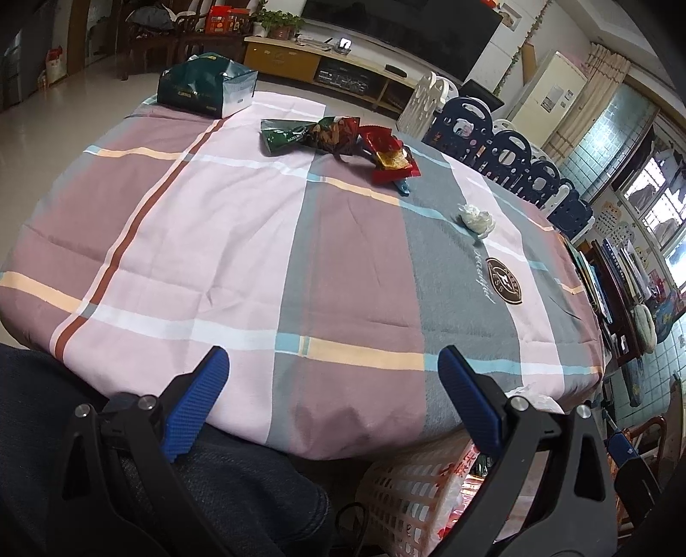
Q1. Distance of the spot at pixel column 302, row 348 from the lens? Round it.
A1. 18 cm

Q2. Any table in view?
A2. yes

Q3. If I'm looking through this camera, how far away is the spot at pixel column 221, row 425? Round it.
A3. 13 cm

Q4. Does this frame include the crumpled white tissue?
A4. yes

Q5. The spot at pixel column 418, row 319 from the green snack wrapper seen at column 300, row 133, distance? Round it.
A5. 26 cm

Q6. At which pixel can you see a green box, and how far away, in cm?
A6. column 206, row 85, 29 cm

